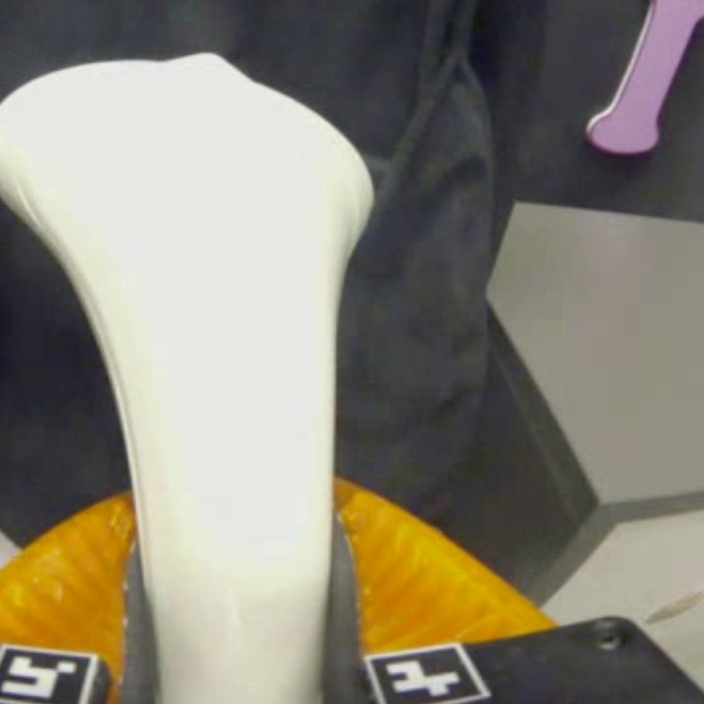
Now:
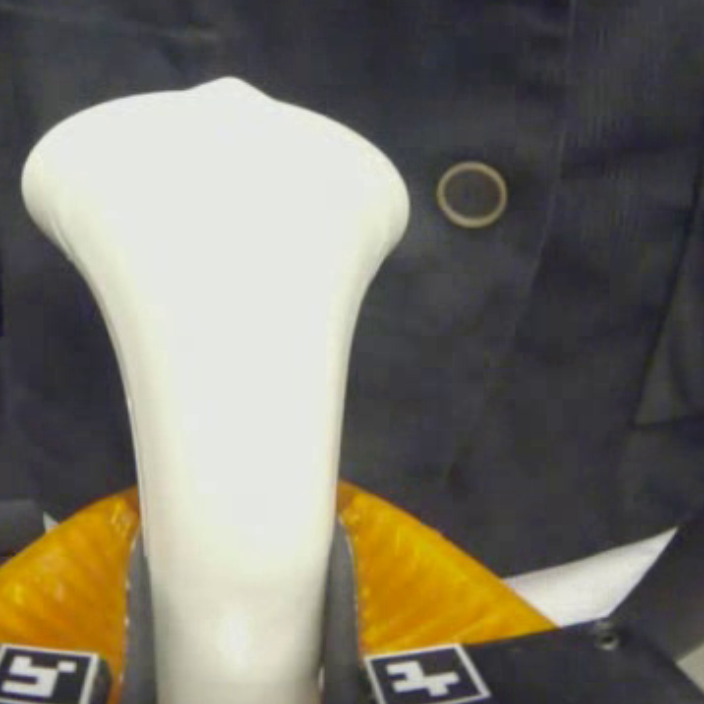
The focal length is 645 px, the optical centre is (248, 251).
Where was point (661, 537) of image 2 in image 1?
hidden
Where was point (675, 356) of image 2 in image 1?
hidden
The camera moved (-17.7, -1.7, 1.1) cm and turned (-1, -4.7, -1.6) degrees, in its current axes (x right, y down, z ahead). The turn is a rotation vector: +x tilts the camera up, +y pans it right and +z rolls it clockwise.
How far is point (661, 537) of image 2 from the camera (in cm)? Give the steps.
Match in image 1: hidden, so can't triangulate
Estimated depth ≈ 27.2 cm
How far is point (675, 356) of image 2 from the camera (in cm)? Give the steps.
Match in image 1: hidden, so can't triangulate
Estimated depth ≈ 23.4 cm
